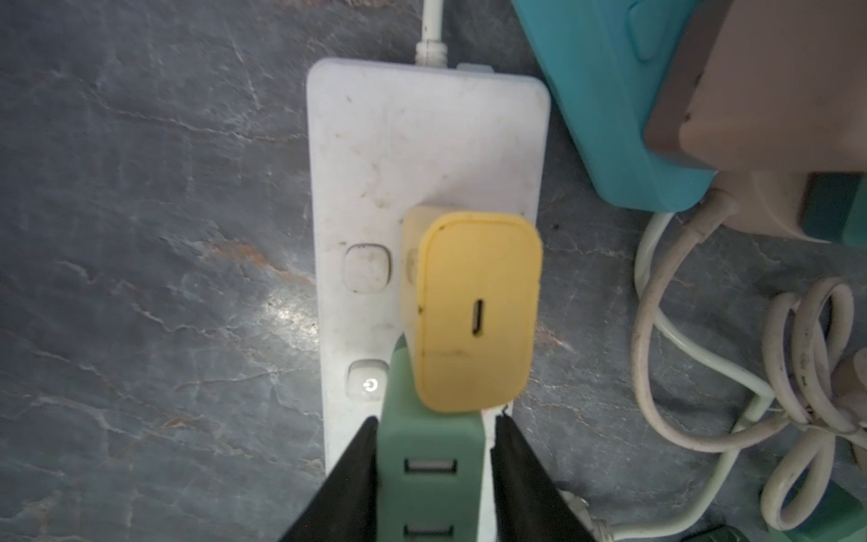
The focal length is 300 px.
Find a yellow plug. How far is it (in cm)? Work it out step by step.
Position in the image: (478, 310)
Opposite edges: (461, 411), (474, 211)
Size in the image = √((474 − 461)² + (411 − 211)²) = 200 px
Real size ≈ 4.4 cm
Depth = focal length × real size / size in the image = 300 × 4.4 / 200 = 6.6 cm
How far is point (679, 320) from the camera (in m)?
0.161
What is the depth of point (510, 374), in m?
0.073
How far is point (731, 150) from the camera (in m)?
0.080
